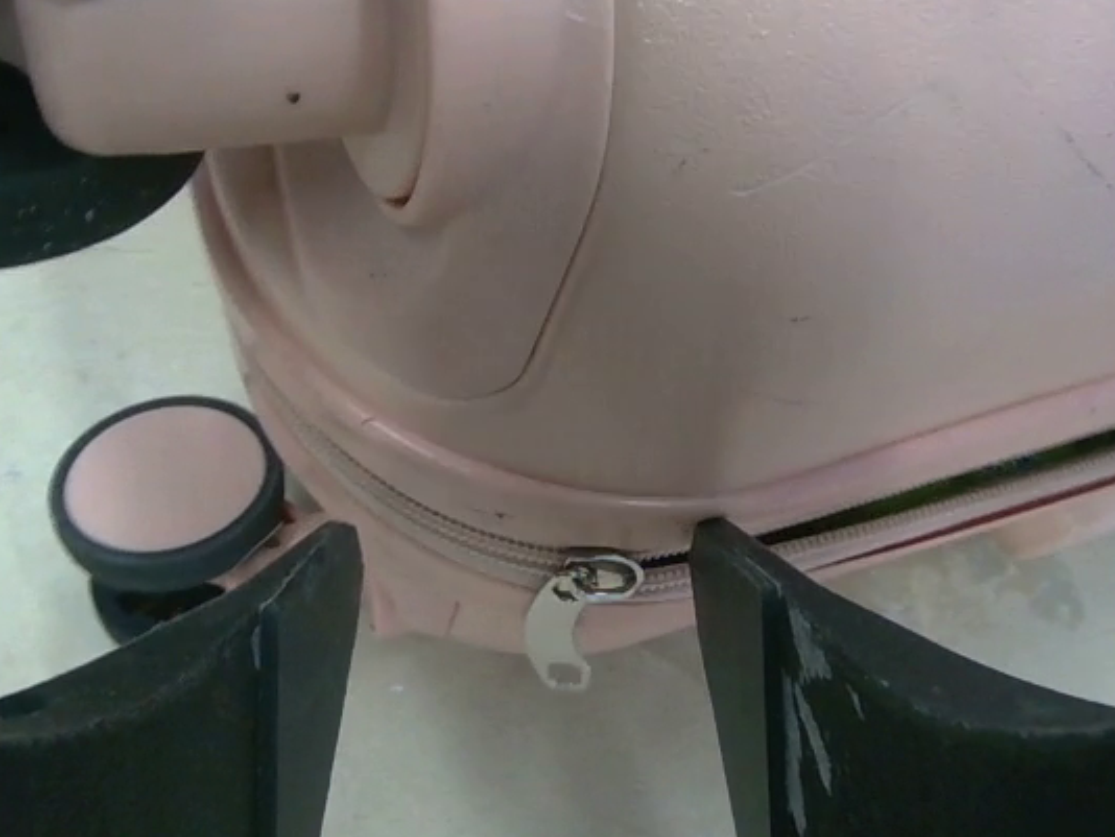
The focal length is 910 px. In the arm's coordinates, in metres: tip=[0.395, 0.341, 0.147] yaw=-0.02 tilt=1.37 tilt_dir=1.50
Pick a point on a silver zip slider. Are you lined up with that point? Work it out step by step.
Silver zip slider: at (596, 579)
Going straight down, the gripper lands at: (525, 555)
Error right in the image ≈ 0.013 m
Error up in the image ≈ -0.002 m
Image right, in the arm's axes = (cos(yaw), sin(yaw)) = (cos(-0.02), sin(-0.02)) = (1.000, -0.020)
Image up, in the arm's axes = (-sin(yaw), cos(yaw)) = (0.020, 1.000)
Move = error right × image right + error up × image up = 0.013 × (1.000, -0.020) + (-0.002) × (0.020, 1.000) = (0.013, -0.002) m
Goal = tip + move = (0.395, 0.341) + (0.013, -0.002) = (0.408, 0.339) m
Distance to move = √(0.013² + (-0.002)²) = 0.013 m
Lined up (within 0.02 m)? 0.013 < 0.02, so yes
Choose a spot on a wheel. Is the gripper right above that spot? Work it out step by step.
Wheel: at (165, 495)
Going straight down, the gripper lands at: (525, 555)
Error right in the image ≈ -0.072 m
Error up in the image ≈ 0.037 m
Image right, in the arm's axes = (cos(yaw), sin(yaw)) = (cos(-0.02), sin(-0.02)) = (1.000, -0.020)
Image up, in the arm's axes = (-sin(yaw), cos(yaw)) = (0.020, 1.000)
Move = error right × image right + error up × image up = -0.072 × (1.000, -0.020) + 0.037 × (0.020, 1.000) = (-0.071, 0.038) m
Goal = tip + move = (0.395, 0.341) + (-0.071, 0.038) = (0.324, 0.379) m
Distance to move = √((-0.071)² + 0.038²) = 0.081 m
Lined up (within 0.02 m)? 0.081 ≥ 0.02, so no
